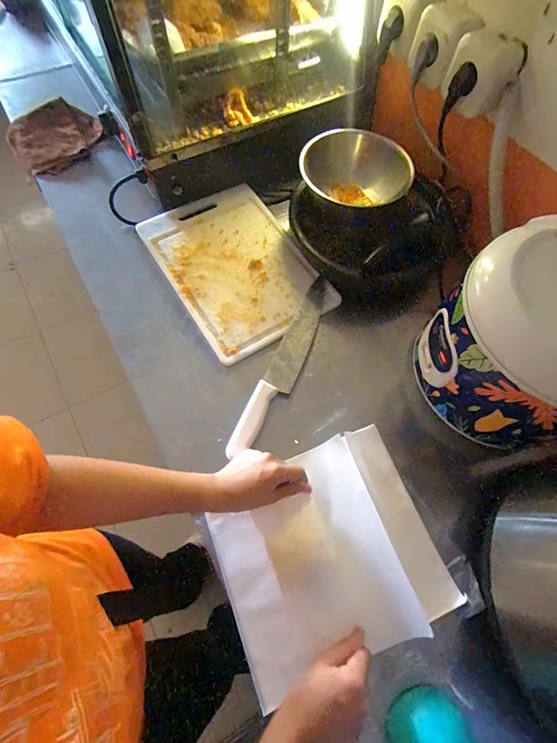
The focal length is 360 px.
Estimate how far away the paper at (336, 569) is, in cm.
46.0
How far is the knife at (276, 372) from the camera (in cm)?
58.3
